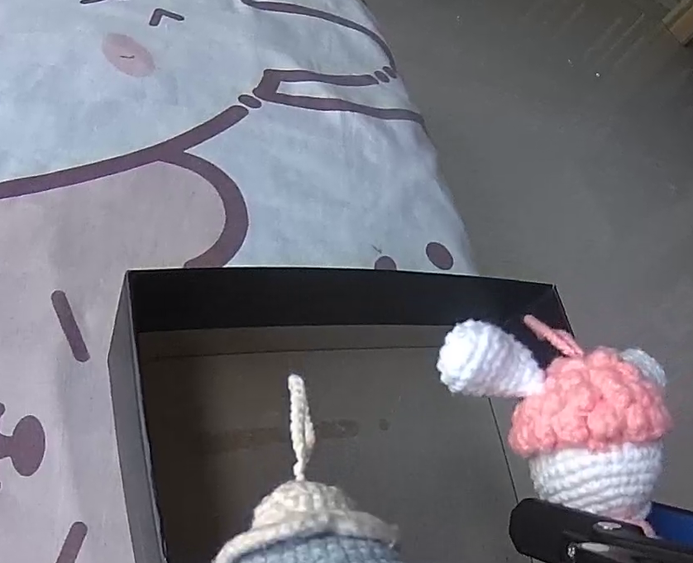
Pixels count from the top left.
How far into the scene is the surface at <547, 320>, counting from the camera?
Answer:
29.2 cm
Taking depth into account, what's the distance between the surface at <547, 320> and the surface at <146, 279>?
Answer:
18.9 cm
I need to know which is nearer the camera, the surface at <257, 404> or the surface at <146, 279>.
Answer:
the surface at <146, 279>
In terms of distance from the camera, does the surface at <170, 83> exceed the surface at <133, 461>? Return a boolean.
Answer:
true
Work out which of the surface at <33, 264> and the surface at <649, 105> is closer to the camera.
Answer:
the surface at <33, 264>
How distant is the surface at <133, 461> from the surface at <170, 83>?
Answer:
25.1 cm
Find the real distance, not the image one, between the surface at <649, 105> and the surface at <33, 264>.
Answer:
131.3 cm
